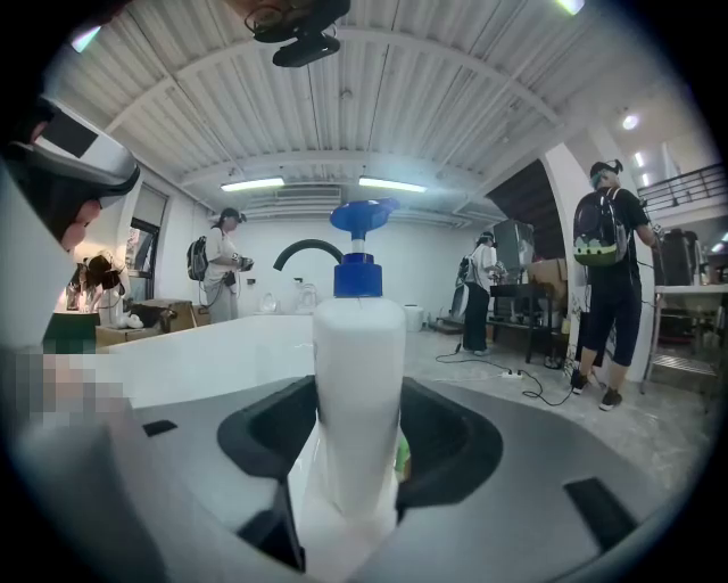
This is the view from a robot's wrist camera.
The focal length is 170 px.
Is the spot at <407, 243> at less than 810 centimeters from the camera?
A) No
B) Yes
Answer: B)
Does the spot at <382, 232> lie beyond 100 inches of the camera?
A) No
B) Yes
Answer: B)
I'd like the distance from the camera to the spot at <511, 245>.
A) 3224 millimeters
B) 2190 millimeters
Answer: B)
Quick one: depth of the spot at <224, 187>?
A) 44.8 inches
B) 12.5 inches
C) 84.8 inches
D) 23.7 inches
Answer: C)
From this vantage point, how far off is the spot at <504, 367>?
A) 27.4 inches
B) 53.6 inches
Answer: B)
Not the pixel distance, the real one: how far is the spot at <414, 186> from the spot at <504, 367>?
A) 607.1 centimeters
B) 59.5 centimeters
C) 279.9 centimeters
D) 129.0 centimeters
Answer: C)
